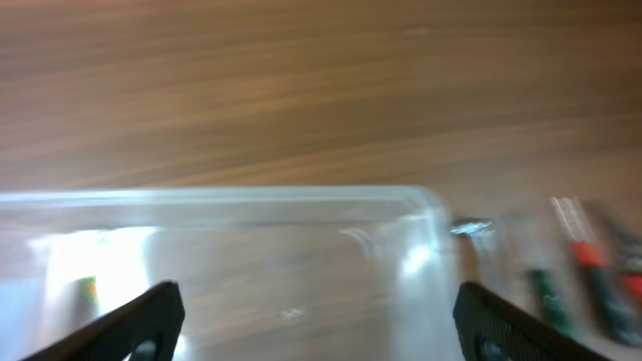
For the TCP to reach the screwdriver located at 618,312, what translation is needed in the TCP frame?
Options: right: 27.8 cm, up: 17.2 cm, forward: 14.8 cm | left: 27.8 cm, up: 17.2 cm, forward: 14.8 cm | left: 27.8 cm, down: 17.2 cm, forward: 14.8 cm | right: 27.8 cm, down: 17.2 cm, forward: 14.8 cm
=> right: 27.8 cm, down: 17.2 cm, forward: 14.8 cm
